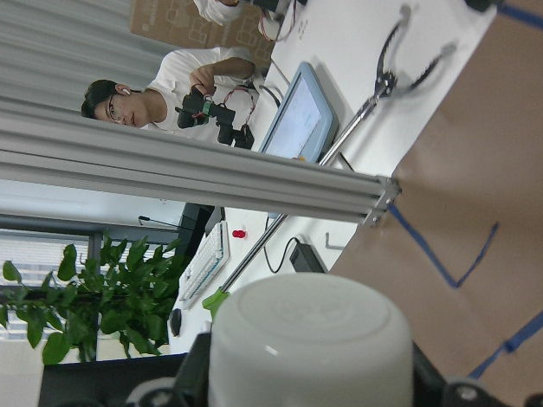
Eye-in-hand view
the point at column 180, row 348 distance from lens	151.1 centimetres
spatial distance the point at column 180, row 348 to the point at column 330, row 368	154.4 centimetres
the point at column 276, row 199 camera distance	45.7 centimetres
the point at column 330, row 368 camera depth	9.6 centimetres
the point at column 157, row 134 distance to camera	38.4 centimetres
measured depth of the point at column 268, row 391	9.7 centimetres
